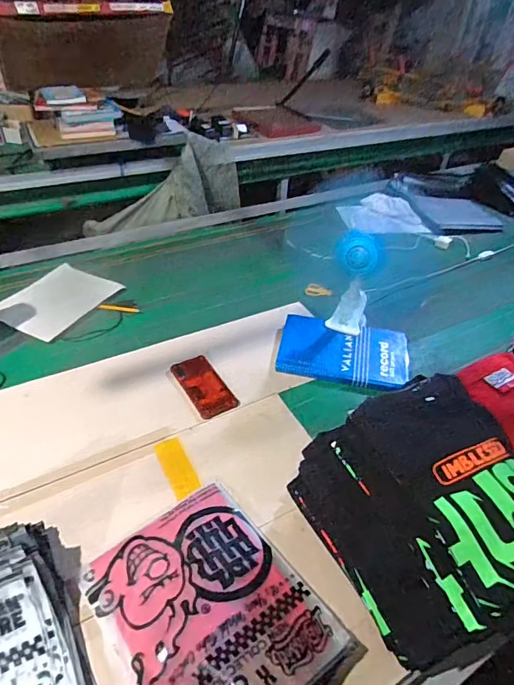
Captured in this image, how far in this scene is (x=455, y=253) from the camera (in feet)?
4.63

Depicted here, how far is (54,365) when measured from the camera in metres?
0.95

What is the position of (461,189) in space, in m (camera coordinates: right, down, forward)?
(0.759, -0.566, 1.633)

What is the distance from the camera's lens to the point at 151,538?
65.2 cm

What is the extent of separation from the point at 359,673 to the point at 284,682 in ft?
0.46

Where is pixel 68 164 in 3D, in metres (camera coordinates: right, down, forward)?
(-0.752, -0.710, 1.753)

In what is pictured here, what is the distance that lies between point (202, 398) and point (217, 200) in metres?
1.36

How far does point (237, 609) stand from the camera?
0.57 m

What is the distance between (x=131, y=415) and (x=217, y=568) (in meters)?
0.34

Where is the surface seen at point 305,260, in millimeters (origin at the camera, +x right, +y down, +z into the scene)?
(132, -223, 1200)

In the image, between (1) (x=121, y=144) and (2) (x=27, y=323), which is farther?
(1) (x=121, y=144)

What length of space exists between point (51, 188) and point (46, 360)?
3.653 ft

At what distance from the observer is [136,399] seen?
34.41 inches

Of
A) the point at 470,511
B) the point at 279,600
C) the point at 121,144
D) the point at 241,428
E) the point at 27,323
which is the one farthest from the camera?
the point at 121,144

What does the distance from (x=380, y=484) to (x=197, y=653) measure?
0.30 metres

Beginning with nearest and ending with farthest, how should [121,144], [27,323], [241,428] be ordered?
[241,428] < [27,323] < [121,144]

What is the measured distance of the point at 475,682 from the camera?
51.4 centimetres

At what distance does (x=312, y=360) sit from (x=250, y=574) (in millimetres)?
464

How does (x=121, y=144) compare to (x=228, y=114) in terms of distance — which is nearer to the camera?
(x=121, y=144)

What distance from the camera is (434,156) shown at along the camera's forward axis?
7.794ft

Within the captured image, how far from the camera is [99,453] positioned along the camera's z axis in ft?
2.56

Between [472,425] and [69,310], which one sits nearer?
[472,425]

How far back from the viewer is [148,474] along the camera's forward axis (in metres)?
0.75
